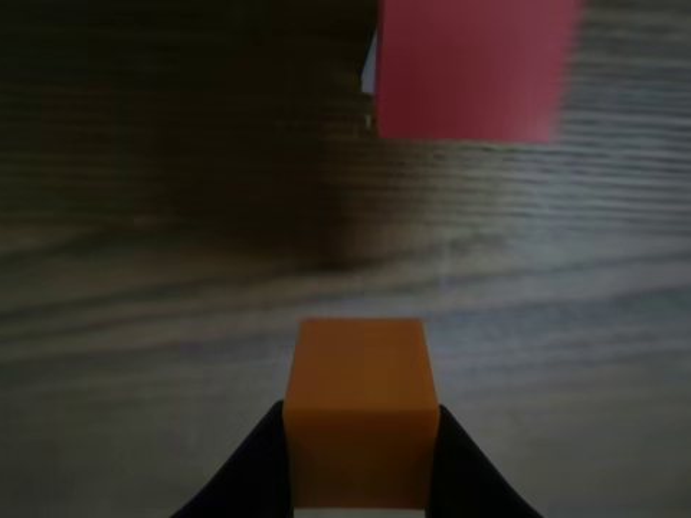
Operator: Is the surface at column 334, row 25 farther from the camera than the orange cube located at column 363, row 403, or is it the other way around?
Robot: The surface at column 334, row 25.
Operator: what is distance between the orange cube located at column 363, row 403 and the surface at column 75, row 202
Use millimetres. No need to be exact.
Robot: Approx. 105 mm.
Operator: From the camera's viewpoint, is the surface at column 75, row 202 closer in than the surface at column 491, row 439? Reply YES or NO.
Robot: YES.
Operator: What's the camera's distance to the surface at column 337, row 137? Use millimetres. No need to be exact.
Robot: Approx. 125 mm.
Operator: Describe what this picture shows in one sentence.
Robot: A gripper's black fingers are at an orange block above a dim wood-grain surface, with a pinkish-red block-like object near the top edge.
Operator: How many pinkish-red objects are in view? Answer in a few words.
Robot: Just one.
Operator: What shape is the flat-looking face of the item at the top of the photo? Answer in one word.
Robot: Square
